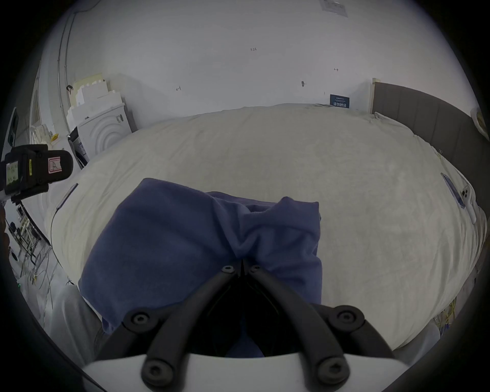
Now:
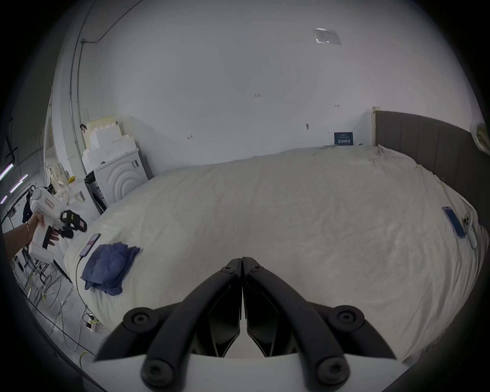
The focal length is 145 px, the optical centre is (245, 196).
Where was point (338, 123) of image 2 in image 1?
[335, 87]
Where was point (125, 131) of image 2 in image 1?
[112, 88]
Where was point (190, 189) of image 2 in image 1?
[173, 130]
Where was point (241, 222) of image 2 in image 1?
[222, 144]
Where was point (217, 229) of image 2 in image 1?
[195, 151]
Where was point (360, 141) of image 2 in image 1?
[357, 106]
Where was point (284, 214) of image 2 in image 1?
[272, 138]
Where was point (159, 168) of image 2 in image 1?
[144, 122]
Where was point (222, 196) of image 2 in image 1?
[205, 130]
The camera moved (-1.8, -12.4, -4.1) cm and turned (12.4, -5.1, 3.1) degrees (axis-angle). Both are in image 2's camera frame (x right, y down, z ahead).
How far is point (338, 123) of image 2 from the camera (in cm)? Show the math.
Match in image 1: (335, 87)
Lens distortion: too large to triangulate
Depth ≈ 89.5 cm
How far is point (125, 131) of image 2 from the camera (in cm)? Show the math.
Match in image 1: (112, 88)
Lens distortion: too large to triangulate
Depth ≈ 121.3 cm
